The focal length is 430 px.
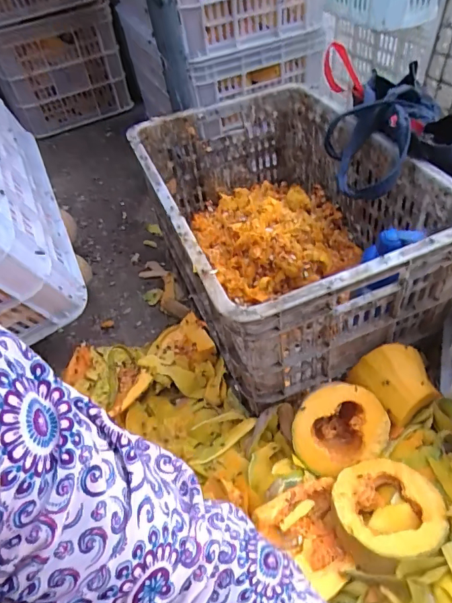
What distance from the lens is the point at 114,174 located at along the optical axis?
4.286 ft

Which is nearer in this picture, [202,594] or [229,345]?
[202,594]

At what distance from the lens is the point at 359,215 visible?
31.07 inches

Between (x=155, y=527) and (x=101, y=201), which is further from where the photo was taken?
(x=101, y=201)

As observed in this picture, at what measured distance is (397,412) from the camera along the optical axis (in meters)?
0.560

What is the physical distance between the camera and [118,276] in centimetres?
97.9

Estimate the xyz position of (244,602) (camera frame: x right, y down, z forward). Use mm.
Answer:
(10, 157, 216)

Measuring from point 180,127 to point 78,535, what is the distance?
835 millimetres

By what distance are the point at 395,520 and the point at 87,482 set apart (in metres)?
0.419

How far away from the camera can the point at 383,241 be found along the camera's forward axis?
0.551 metres

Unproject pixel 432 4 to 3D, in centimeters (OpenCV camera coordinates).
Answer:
(50.0, -71.5, 105.5)

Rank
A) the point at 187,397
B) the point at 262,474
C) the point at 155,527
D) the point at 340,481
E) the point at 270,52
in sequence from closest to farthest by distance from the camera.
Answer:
the point at 155,527
the point at 340,481
the point at 262,474
the point at 187,397
the point at 270,52

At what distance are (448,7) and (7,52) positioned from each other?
4.026 feet

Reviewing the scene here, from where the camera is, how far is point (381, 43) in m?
1.229

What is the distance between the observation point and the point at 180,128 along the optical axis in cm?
87.9

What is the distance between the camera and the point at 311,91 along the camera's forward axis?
899 mm

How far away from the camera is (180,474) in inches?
9.65

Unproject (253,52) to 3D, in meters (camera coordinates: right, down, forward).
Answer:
(0.068, -0.594, 1.059)

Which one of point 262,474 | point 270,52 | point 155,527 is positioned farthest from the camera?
point 270,52

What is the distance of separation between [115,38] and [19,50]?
1.089 ft

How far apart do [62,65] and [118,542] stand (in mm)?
1610

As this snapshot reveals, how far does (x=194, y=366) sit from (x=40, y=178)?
1.574 ft

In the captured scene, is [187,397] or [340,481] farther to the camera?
[187,397]
